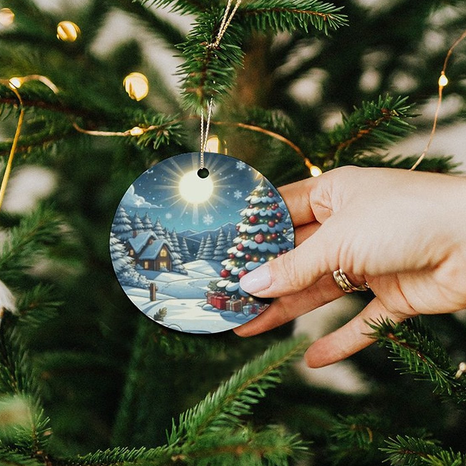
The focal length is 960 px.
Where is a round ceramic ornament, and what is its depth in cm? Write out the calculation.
Pixel: (197, 241)
Edge pixels: (149, 317), (245, 163)
Apparent size = sqrt((245 - 149)^2 + (317 - 163)^2) = 181 px
Real size ≈ 8.2 cm
Depth = focal length * real size / apparent size = 960 * 8.2 / 181 = 43.5 cm
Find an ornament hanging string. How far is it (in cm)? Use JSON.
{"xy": [4, 177], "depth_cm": 45.1}
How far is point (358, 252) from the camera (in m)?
0.414
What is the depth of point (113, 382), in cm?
52.7
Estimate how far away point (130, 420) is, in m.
0.474
